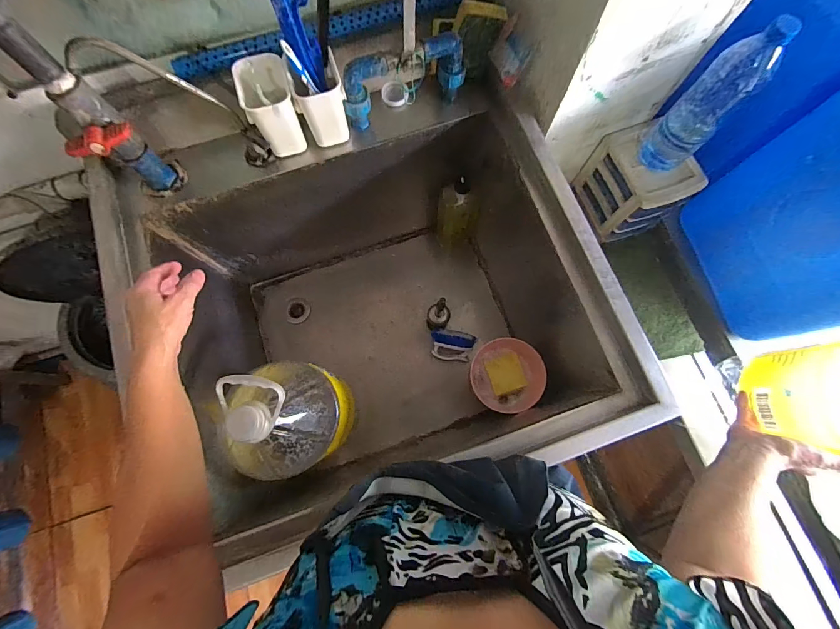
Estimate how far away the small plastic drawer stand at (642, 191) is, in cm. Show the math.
Edges: (589, 222), (694, 157)
True size ≈ 25.2 cm
Size in the image = √((694 - 589)² + (222 - 157)²) = 123 px
Focal length ≈ 360 px
Depth = focal length × true size / size in the image = 360 × 25.2 / 123 = 73.8 cm
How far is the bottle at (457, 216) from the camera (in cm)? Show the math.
Edges: (460, 175), (455, 247)
True size ≈ 17.5 cm
Size in the image = √((460 - 455)² + (247 - 175)²) = 72 px
Depth = focal length × true size / size in the image = 360 × 17.5 / 72 = 87.5 cm
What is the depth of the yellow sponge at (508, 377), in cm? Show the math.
Edges: (500, 353), (515, 393)
True size ≈ 9.4 cm
Size in the image = √((515 - 500)² + (393 - 353)²) = 43 px
Depth = focal length × true size / size in the image = 360 × 9.4 / 43 = 78.7 cm
